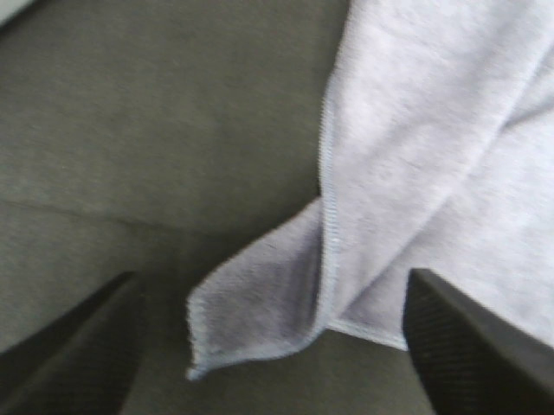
Question: Calculate the gripper-frame translation, excluding approach, that aligns the gripper with the towel at (437, 146).
Answer: Slide 7.8 centimetres right and 1.9 centimetres up.

Question: How far does the hand need to go straight ahead to be even with the towel at (437, 146)?
Answer: 9.4 centimetres forward.

